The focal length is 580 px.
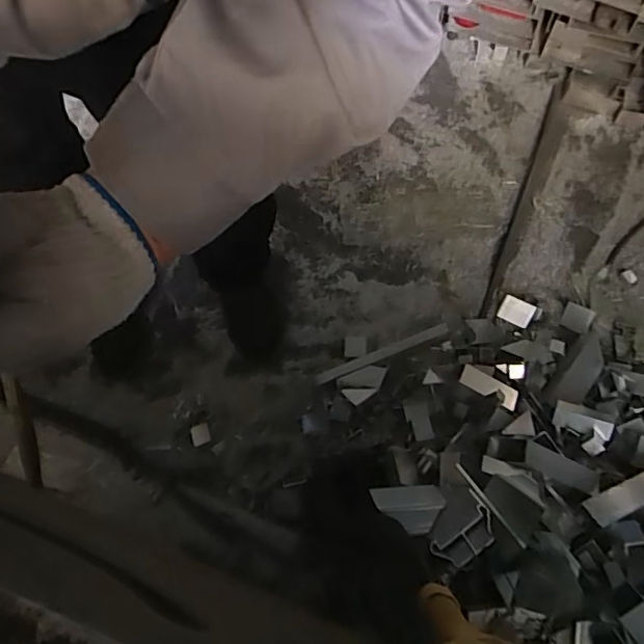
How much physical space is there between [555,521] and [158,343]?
75.9 cm

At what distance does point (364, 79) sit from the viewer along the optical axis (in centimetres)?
31.6

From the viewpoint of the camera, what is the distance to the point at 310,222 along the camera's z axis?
3.993ft

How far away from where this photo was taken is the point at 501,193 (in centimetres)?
118.0

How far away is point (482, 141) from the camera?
1.23m

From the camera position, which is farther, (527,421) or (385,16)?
(527,421)

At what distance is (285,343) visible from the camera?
1.12 meters

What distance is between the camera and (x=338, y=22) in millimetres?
295

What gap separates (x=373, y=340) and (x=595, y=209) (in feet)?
1.71

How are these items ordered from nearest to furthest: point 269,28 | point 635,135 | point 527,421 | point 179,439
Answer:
1. point 269,28
2. point 527,421
3. point 179,439
4. point 635,135

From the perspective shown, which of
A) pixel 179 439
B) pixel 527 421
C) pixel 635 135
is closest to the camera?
pixel 527 421

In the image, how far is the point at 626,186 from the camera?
1148 mm

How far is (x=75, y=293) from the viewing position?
11.17 inches

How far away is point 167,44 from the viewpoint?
30.4cm

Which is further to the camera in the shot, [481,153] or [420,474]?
[481,153]

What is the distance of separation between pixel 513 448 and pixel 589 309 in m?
0.37

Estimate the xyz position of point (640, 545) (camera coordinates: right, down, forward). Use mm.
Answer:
(407, 286, 743)

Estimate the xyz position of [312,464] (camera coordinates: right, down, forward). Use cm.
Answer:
(-1.7, 24.1, 98.0)

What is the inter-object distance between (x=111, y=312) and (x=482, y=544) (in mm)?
638

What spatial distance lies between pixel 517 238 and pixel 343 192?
0.36m

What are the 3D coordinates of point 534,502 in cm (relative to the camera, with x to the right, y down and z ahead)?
(28.1, 23.8, 76.7)

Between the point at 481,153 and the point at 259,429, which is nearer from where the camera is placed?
the point at 259,429

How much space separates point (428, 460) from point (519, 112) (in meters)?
0.81
